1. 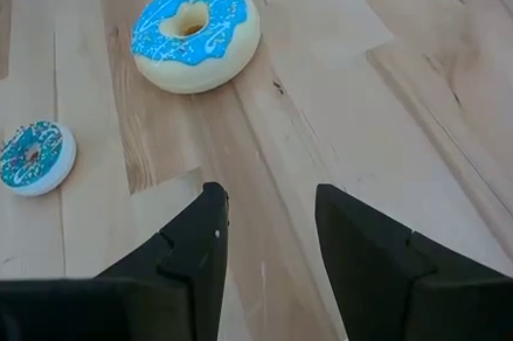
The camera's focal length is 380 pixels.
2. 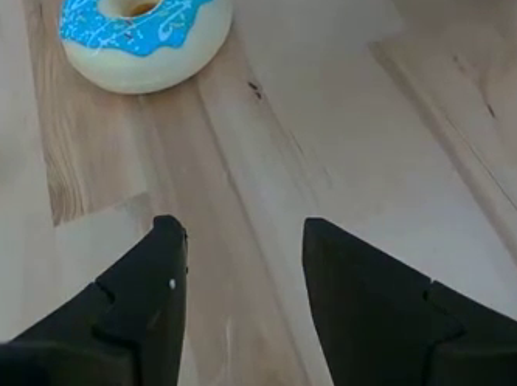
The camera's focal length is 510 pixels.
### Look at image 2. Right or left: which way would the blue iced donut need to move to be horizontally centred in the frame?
Right

